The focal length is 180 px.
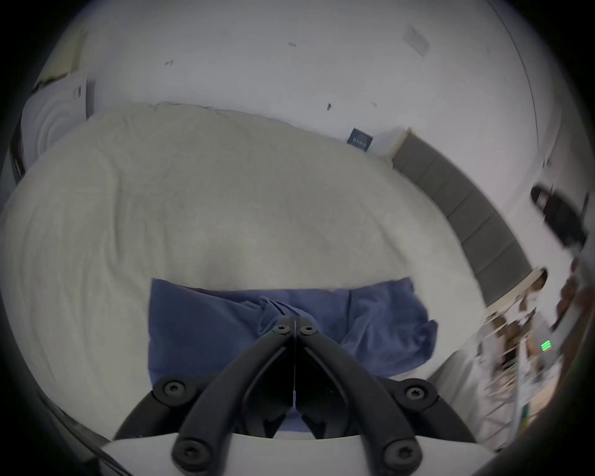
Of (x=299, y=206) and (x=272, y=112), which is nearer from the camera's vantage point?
(x=299, y=206)

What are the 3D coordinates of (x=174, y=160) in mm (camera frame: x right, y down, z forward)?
(-273, -175, 304)

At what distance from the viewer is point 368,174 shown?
67.7 cm

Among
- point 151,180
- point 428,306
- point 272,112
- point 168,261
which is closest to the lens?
point 168,261

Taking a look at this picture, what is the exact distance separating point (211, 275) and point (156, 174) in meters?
0.247

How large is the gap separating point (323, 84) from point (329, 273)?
1.051m

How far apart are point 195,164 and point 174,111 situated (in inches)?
21.41

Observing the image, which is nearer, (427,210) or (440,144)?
(427,210)

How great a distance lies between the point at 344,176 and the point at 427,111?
1165 mm

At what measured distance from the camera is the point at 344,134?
1013 mm

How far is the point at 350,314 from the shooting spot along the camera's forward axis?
228 millimetres

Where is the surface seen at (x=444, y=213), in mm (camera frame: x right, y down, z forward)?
(764, -135, 709)

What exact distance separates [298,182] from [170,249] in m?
0.313

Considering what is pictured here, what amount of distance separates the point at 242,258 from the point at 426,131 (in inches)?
63.90

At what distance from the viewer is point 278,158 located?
465mm

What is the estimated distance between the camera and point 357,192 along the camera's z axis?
1.669ft

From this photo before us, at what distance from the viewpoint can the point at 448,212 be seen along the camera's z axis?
0.691 meters

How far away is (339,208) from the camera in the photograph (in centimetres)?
41.2

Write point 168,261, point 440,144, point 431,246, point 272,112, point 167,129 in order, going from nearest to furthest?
point 168,261
point 167,129
point 431,246
point 272,112
point 440,144

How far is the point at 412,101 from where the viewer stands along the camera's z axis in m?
0.818

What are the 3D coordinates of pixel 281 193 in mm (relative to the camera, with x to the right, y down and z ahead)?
(-34, -96, 360)

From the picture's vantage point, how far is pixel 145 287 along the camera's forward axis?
0.153 m

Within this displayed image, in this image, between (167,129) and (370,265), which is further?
(167,129)
